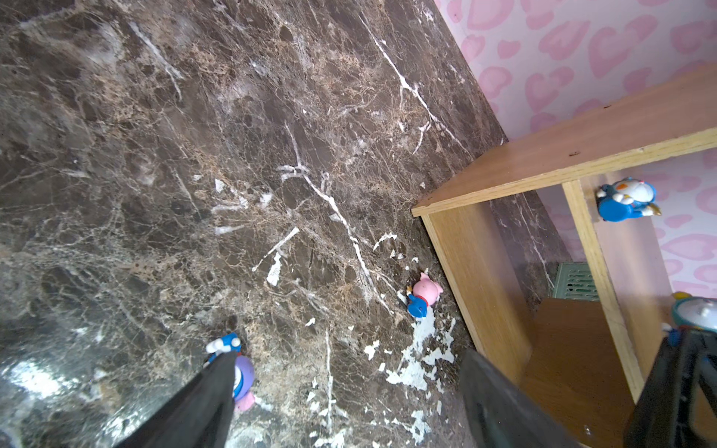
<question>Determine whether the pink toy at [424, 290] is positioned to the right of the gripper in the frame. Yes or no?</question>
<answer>yes</answer>
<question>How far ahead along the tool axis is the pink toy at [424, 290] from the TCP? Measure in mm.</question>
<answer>The pink toy at [424, 290] is 173 mm ahead.</answer>
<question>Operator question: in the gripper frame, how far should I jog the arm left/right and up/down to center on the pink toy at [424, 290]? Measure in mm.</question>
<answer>It's 90 mm to the right and 116 mm down.</answer>
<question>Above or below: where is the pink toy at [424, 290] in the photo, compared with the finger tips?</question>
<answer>In the photo, the pink toy at [424, 290] is above the finger tips.</answer>
